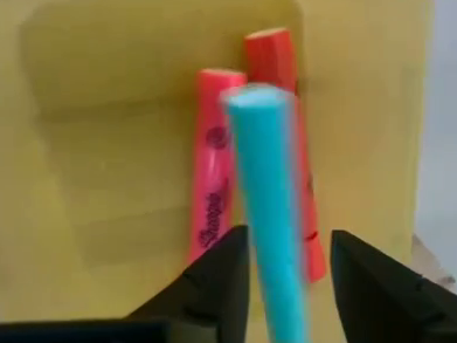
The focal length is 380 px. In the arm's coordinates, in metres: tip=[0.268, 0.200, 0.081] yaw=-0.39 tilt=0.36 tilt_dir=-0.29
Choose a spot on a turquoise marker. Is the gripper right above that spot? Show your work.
Turquoise marker: pixel (267, 187)
Spot straight below the gripper: (262, 210)
Offset right in the picture ≈ 0.001 m
Offset up in the picture ≈ 0.008 m
Picture right, in the arm's axes = (cos(yaw), sin(yaw)) = (cos(-0.39), sin(-0.39)) = (0.925, -0.380)
Picture up, in the arm's axes = (-sin(yaw), cos(yaw)) = (0.380, 0.925)
Move = offset right * picture right + offset up * picture up = 0.001 * (0.925, -0.380) + 0.008 * (0.380, 0.925) = (0.004, 0.007) m
Goal = tip + move = (0.268, 0.200) + (0.004, 0.007) = (0.272, 0.207) m
Distance to move = sqrt(0.004^2 + 0.007^2) = 0.008 m
Lined up (within 0.02 m)? 0.008 < 0.02, so yes
